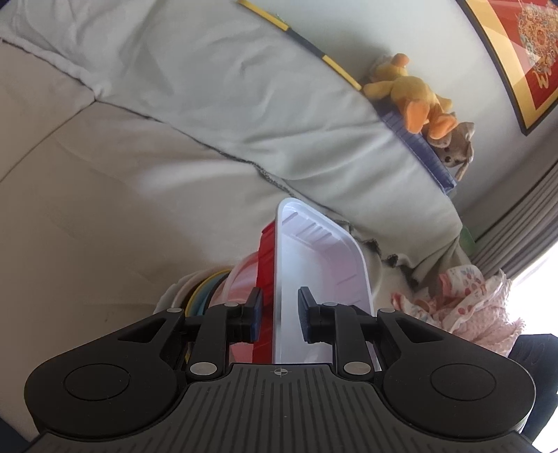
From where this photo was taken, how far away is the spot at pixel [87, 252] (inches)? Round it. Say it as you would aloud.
nine inches
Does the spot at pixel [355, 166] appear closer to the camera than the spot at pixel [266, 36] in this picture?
nope
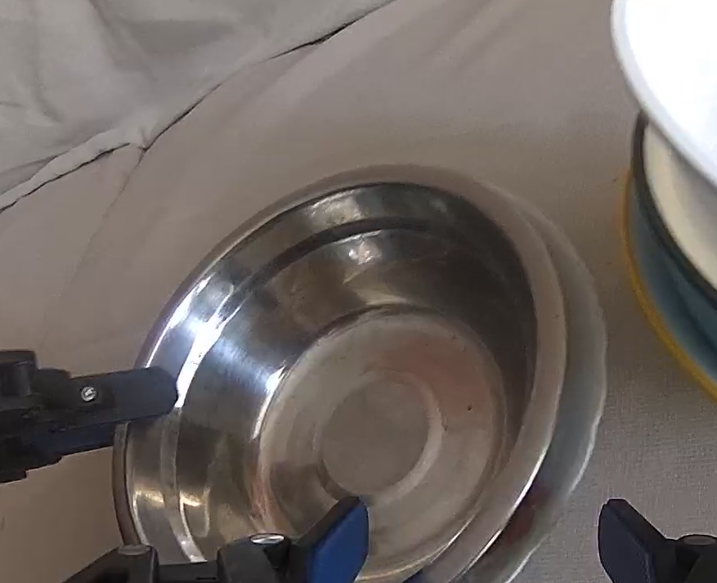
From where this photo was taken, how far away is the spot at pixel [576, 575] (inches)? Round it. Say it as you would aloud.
seven inches
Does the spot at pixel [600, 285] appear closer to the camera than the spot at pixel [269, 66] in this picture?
yep
